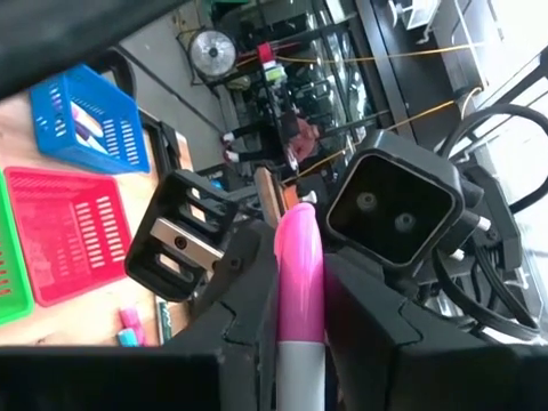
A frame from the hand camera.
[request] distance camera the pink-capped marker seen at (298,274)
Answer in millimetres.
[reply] 95 millimetres
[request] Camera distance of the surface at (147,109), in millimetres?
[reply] 2734 millimetres
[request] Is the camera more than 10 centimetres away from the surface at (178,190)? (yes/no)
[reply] yes
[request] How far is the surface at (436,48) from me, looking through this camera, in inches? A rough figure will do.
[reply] 166 inches
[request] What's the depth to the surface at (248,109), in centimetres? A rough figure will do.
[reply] 452 centimetres
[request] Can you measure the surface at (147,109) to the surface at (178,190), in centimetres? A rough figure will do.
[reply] 280 centimetres
